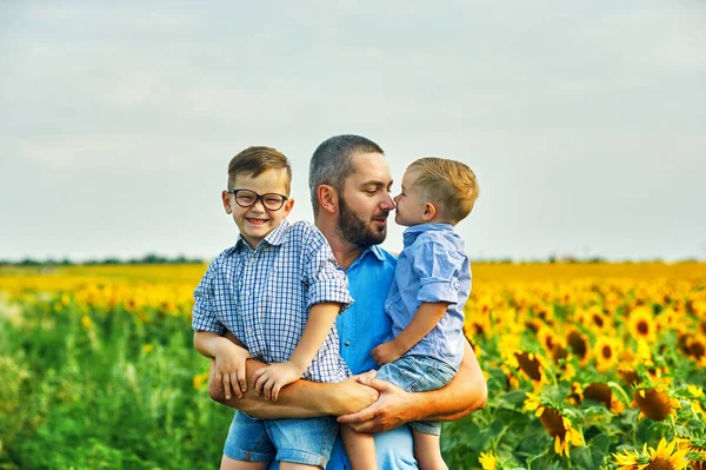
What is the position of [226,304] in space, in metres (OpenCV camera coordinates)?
(-0.40, 0.22, 2.97)

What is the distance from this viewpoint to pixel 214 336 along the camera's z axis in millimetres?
2982

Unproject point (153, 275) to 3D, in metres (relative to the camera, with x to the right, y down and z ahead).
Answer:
(-4.84, 0.97, 22.86)

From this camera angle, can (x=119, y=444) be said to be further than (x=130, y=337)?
No

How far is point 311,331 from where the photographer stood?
9.11 feet

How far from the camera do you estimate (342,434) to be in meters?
2.87

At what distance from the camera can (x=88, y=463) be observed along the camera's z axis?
498 cm

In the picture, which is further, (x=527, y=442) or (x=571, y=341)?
(x=571, y=341)

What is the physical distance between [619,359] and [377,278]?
2035 mm

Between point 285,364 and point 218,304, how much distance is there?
12.9 inches

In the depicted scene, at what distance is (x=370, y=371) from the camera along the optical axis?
291 centimetres

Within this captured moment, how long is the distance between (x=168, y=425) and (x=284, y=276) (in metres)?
3.34

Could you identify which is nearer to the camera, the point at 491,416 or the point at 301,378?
the point at 301,378

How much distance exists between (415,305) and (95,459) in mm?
2732

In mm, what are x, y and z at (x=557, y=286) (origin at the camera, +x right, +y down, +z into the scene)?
(2389, 606, 11023)

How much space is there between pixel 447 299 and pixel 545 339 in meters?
2.16

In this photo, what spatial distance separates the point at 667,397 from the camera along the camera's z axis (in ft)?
11.0

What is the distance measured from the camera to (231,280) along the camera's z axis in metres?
2.97

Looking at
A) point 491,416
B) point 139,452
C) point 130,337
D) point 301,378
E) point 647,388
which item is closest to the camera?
point 301,378

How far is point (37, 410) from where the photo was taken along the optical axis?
7.46m

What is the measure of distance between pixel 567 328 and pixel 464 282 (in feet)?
9.54

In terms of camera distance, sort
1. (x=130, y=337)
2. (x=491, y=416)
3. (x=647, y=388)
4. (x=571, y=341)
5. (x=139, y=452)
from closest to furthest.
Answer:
(x=647, y=388), (x=491, y=416), (x=571, y=341), (x=139, y=452), (x=130, y=337)

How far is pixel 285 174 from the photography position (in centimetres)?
291
